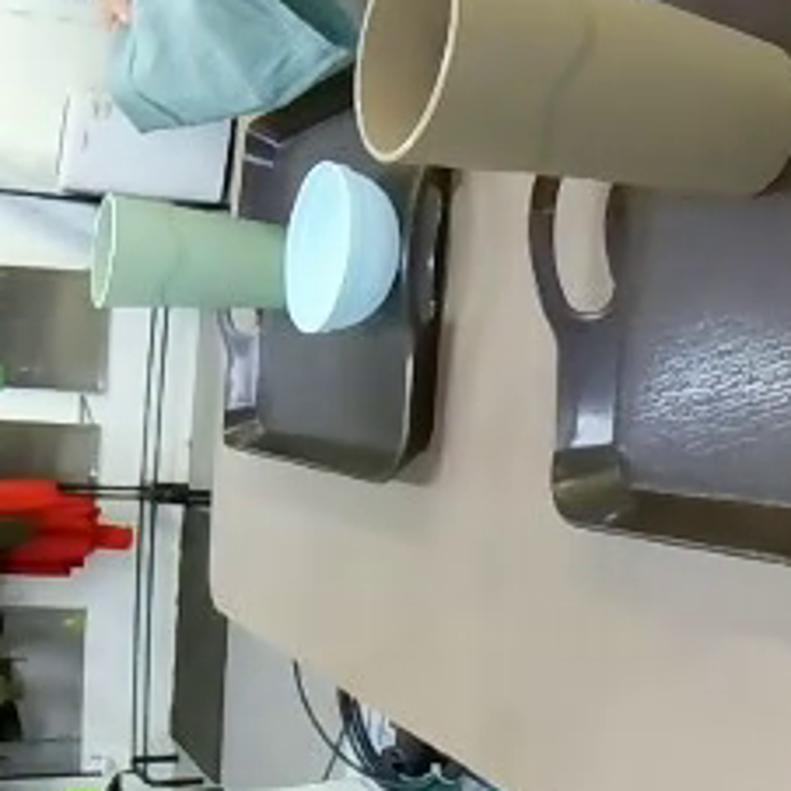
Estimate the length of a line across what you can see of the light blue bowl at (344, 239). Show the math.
Real size: about 9.9 cm
Edge pixels: (343, 169), (343, 327)
Size in the image = 327 - 169 = 158 px
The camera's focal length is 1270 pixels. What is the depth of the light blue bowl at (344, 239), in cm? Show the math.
Depth = focal length * real size / size in the image = 1270 * 9.9 / 158 = 79.6 cm
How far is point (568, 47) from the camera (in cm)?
42.2
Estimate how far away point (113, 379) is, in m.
4.473
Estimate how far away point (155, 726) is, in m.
4.542
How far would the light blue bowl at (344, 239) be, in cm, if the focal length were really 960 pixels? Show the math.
Depth = focal length * real size / size in the image = 960 * 9.9 / 158 = 60.2 cm
